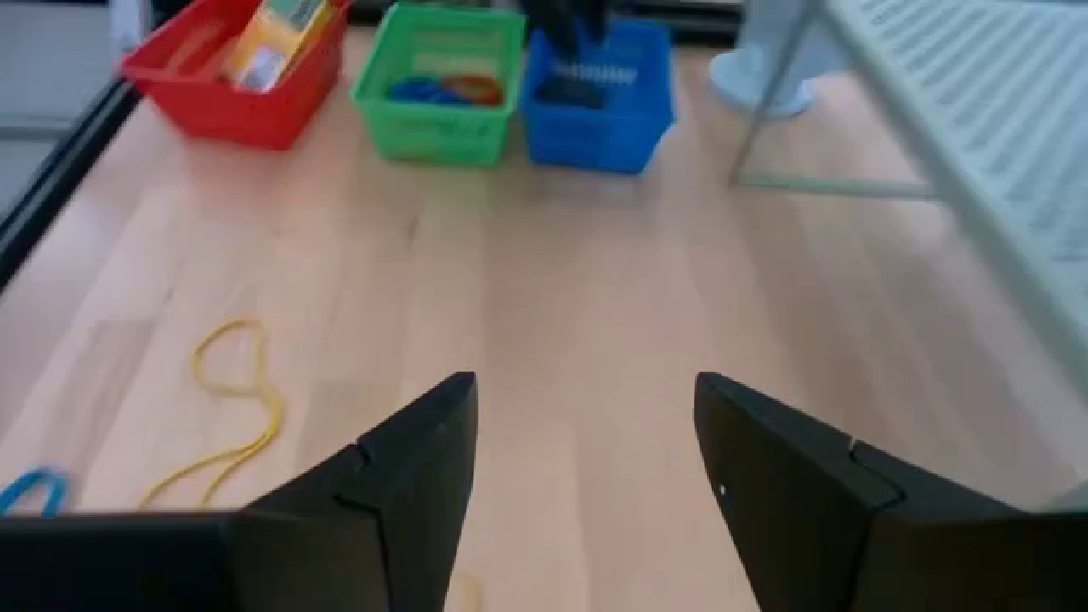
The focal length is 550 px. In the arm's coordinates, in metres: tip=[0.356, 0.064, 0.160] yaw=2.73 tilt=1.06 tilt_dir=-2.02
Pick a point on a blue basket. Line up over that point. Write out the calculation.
Blue basket: pixel (602, 138)
Where the gripper would land: (538, 599)
Error right in the image ≈ 0.044 m
Error up in the image ≈ 0.302 m
Image right, in the arm's axes = (cos(yaw), sin(yaw)) = (cos(2.73), sin(2.73)) = (-0.916, 0.400)
Image up, in the arm's axes = (-sin(yaw), cos(yaw)) = (-0.400, -0.916)
Move = error right * image right + error up * image up = 0.044 * (-0.916, 0.400) + 0.302 * (-0.400, -0.916) = (-0.161, -0.259) m
Target = tip + move = (0.356, 0.064) + (-0.161, -0.259) = (0.195, -0.195) m
Distance to move = sqrt((-0.161)^2 + (-0.259)^2) = 0.305 m
Lined up before the move (within 0.02 m)? 0.305 >= 0.02, so no
